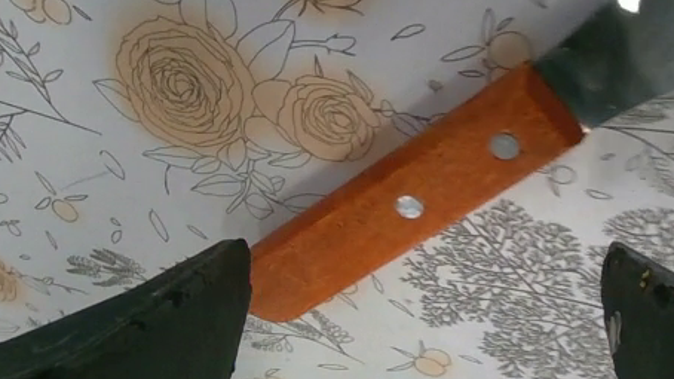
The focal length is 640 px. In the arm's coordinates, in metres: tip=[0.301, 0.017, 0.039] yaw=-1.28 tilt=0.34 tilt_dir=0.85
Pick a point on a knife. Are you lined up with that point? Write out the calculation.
Knife: pixel (435, 182)
Spot straight below the gripper: (431, 214)
Gap right in the image ≈ 0.001 m
Gap up in the image ≈ 0.010 m
Image right, in the arm's axes = (cos(yaw), sin(yaw)) = (cos(-1.28), sin(-1.28)) = (0.287, -0.958)
Image up, in the arm's axes = (-sin(yaw), cos(yaw)) = (0.958, 0.287)
Move = gap right · image right + gap up · image up = 0.001 · (0.287, -0.958) + 0.010 · (0.958, 0.287) = (0.010, 0.002) m
Goal = tip + move = (0.301, 0.017) + (0.010, 0.002) = (0.311, 0.019) m
Length of the move = √(0.010² + 0.002²) = 0.010 m
Lined up (within 0.02 m)? 0.010 < 0.02, so yes
